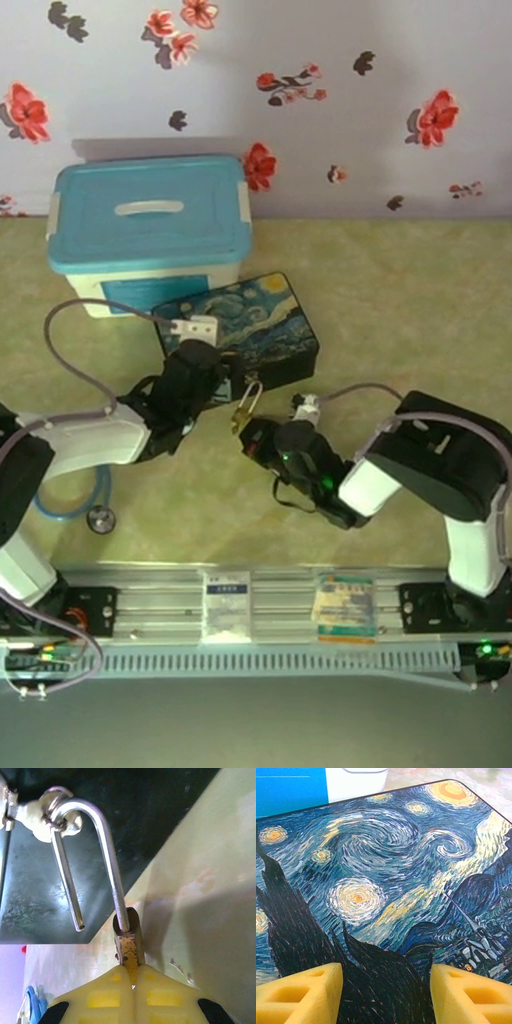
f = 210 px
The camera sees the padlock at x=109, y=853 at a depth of 7.7 centimeters.
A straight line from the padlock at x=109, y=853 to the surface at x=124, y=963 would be 4.8 centimeters long.
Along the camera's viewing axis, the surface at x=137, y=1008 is 6.0 centimeters out.
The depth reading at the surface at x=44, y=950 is 33.8 centimeters.
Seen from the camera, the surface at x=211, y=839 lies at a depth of 8.4 centimeters.
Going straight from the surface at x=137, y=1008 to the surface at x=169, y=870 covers 6.6 centimeters.
